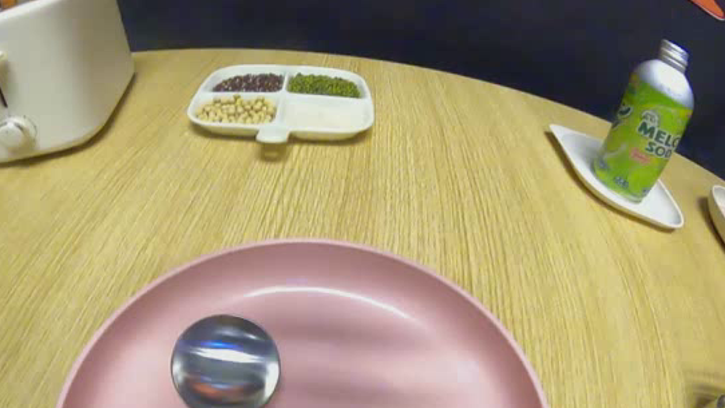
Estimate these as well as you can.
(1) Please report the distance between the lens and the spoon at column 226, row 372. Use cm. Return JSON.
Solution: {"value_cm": 16.5}
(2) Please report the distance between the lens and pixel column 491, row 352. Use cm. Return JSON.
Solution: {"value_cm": 19.5}
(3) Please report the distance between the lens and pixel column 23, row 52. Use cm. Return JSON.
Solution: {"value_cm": 24.6}
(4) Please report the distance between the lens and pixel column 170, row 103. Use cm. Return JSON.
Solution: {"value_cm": 42.0}
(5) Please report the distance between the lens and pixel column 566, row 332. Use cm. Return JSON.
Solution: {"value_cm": 24.2}
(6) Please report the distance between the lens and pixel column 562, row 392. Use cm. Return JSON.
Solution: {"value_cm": 20.6}
